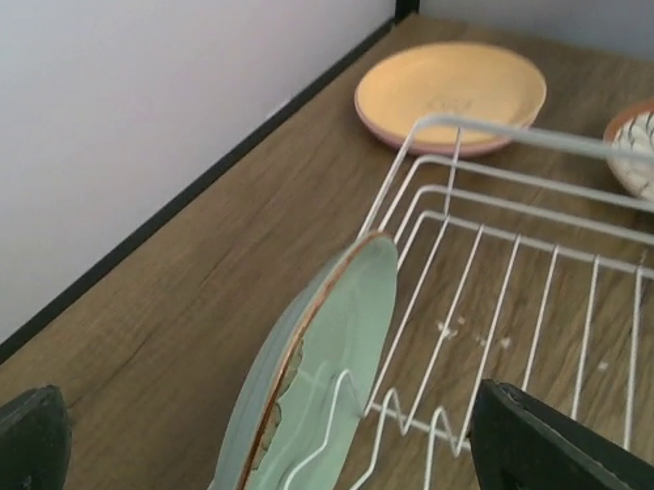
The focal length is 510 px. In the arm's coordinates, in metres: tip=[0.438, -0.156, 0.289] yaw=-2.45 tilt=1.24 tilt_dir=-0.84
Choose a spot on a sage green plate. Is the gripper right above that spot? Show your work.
Sage green plate: pixel (332, 328)
Going straight down, the gripper lands: below the image
Gap right in the image ≈ 0.016 m
Gap up in the image ≈ 0.117 m
Image right, in the arm's axes = (cos(yaw), sin(yaw)) = (cos(-2.45), sin(-2.45)) = (-0.770, -0.638)
Image up, in the arm's axes = (-sin(yaw), cos(yaw)) = (0.638, -0.770)
Move = gap right × image right + gap up × image up = 0.016 × (-0.770, -0.638) + 0.117 × (0.638, -0.770) = (0.062, -0.100) m
New position = tip + move = (0.438, -0.156) + (0.062, -0.100) = (0.500, -0.256) m
Length of the move = √(0.062² + (-0.100)²) = 0.118 m
Lined up (within 0.02 m)? 0.118 ≥ 0.02, so no
